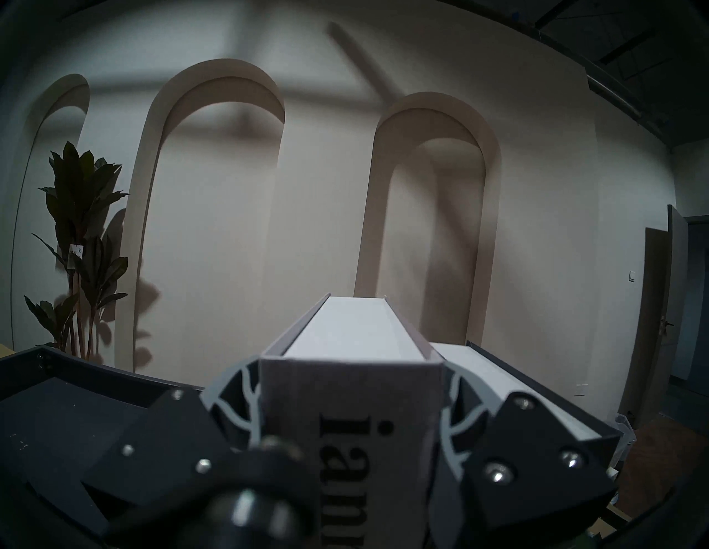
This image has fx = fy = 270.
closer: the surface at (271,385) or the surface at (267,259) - The surface at (271,385).
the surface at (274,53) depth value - 1.35 m.
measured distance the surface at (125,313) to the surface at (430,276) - 1.84 m.
